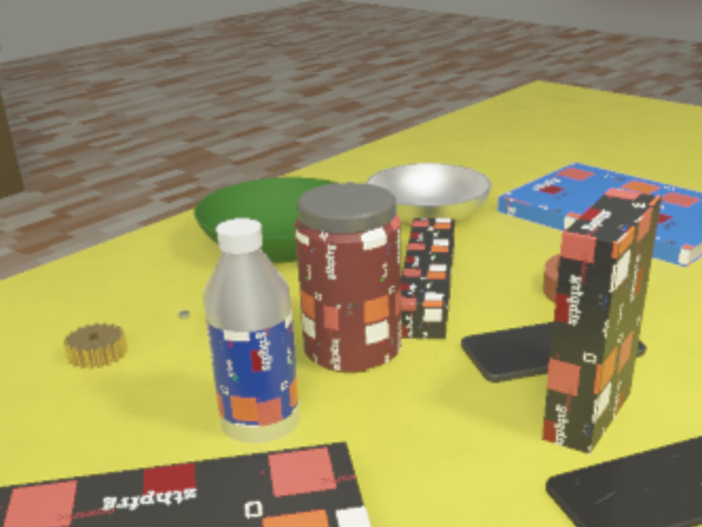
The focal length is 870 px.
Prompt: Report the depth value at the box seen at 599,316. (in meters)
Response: 0.57 m.

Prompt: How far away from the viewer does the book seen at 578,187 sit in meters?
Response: 1.07 m.

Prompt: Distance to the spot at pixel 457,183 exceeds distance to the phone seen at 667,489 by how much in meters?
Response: 0.51 m.

